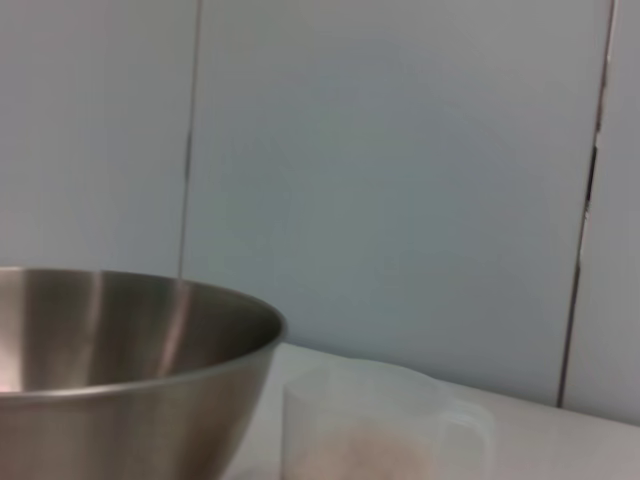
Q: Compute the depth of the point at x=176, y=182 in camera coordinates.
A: about 67.4 cm
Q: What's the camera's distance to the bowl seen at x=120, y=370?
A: about 35.2 cm
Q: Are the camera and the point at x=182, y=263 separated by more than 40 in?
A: nope
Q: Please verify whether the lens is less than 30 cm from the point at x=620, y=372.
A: nope
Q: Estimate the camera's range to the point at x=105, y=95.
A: about 71.5 cm
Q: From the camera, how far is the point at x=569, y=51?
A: about 48.0 cm
